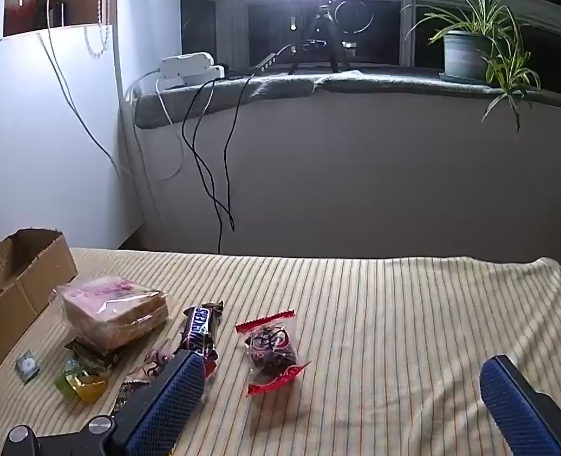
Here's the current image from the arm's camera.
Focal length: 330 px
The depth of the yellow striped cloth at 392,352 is 0.25 meters.
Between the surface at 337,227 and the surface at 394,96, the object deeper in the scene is the surface at 337,227.
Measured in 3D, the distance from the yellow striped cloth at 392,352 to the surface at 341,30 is 1.32 meters.
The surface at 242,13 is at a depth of 1.21 meters.
